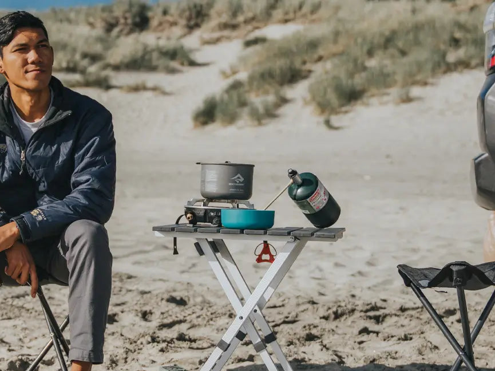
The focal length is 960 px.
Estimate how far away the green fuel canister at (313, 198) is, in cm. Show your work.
Endpoints: (289, 169), (333, 224)
Real span ≈ 24.9 cm
Span in pixels = √((333 − 289)² + (224 − 169)²) = 70 px
Depth = focal length × real span ÷ span in pixels = 960 × 24.9 ÷ 70 = 341.5 cm
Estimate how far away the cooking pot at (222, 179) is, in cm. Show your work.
Endpoints: (200, 182), (252, 181)
Real span ≈ 18.9 cm
Span in pixels = √((252 − 200)² + (182 − 181)²) = 52 px
Depth = focal length × real span ÷ span in pixels = 960 × 18.9 ÷ 52 = 348.9 cm
